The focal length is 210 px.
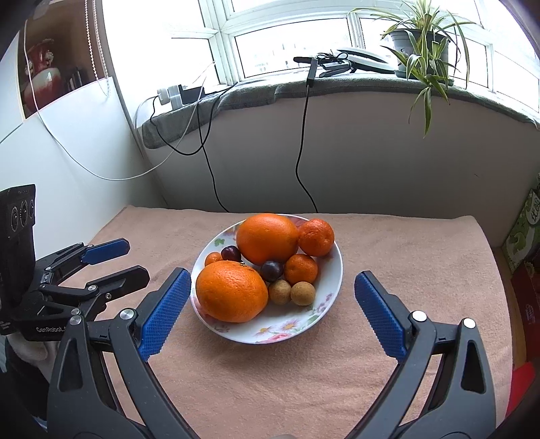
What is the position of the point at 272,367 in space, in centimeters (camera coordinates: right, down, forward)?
(0.1, 15.1, 16.3)

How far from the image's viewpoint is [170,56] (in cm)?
56.1

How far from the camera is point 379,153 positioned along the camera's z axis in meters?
0.36

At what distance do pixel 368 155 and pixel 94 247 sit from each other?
1.504 ft

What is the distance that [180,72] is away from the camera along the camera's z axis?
63.6 centimetres

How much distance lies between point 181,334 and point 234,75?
4.023 ft

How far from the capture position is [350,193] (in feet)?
1.42

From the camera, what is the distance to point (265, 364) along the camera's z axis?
0.545 ft

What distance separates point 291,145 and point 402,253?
0.953 feet

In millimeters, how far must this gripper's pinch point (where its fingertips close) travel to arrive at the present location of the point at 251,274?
71

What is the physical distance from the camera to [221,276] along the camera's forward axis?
0.18 m

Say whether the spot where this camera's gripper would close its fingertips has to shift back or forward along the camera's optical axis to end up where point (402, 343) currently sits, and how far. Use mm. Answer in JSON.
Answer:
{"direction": "back", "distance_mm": 74}

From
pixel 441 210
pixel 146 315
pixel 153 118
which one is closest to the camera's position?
pixel 146 315

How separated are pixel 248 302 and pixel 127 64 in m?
0.73

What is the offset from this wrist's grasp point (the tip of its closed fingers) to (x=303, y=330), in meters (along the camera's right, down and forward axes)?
(0.027, 0.067, 0.032)

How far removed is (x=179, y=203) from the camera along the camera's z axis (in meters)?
0.64

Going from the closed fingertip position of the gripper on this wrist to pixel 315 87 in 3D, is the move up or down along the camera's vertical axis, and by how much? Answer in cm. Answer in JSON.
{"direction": "up", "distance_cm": 26.1}

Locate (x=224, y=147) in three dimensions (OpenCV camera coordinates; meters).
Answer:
(-0.106, -0.149, 0.451)

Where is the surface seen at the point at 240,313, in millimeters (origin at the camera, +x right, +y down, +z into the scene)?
(-28, 91, 172)

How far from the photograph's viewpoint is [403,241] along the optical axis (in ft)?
0.79

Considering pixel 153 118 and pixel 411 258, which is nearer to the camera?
pixel 411 258

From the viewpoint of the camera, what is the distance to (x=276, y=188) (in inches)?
18.99

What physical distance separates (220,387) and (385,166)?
44.9 centimetres

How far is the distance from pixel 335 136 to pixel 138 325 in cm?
40.2

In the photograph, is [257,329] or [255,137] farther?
[255,137]

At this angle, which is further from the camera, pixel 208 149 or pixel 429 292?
pixel 208 149

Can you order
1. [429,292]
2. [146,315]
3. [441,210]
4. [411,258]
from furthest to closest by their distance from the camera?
[441,210], [411,258], [429,292], [146,315]
